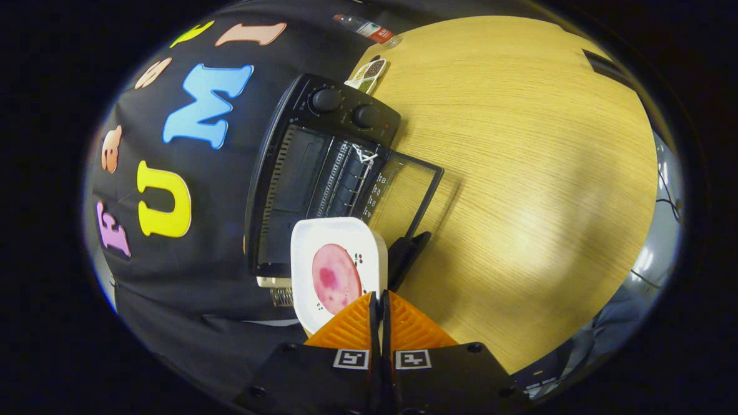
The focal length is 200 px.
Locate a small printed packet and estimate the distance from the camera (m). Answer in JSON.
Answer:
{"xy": [368, 74], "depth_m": 0.406}

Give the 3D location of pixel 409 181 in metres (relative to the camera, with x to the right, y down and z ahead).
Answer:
(0.054, -0.040, 0.268)

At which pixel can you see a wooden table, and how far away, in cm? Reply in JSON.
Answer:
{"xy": [529, 170], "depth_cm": 15.5}

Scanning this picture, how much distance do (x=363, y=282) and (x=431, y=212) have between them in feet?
0.423

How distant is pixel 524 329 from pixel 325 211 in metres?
0.334

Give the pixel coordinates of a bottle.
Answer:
[367, 29]

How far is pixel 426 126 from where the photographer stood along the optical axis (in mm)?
260

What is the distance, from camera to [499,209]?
7.00 inches

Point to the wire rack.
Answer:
(345, 176)

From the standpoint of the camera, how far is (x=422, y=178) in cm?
25.3

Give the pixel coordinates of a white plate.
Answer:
(329, 233)

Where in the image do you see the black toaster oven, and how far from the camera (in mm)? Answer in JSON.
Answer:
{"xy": [280, 170], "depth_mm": 243}

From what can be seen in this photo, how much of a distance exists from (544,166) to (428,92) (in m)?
0.224

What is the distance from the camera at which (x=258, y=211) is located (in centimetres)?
24.3

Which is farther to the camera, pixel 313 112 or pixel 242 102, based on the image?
pixel 242 102

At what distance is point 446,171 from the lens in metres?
0.230

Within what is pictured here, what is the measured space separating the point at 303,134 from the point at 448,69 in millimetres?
262

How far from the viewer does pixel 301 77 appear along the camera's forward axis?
18.8cm

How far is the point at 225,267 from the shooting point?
2.058 ft

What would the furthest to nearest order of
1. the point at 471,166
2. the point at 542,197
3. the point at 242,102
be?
the point at 242,102 > the point at 471,166 > the point at 542,197

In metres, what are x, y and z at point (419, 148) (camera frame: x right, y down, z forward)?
(0.070, -0.096, 0.265)

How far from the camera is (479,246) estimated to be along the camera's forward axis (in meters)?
0.187

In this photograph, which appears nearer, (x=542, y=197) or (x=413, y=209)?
(x=542, y=197)
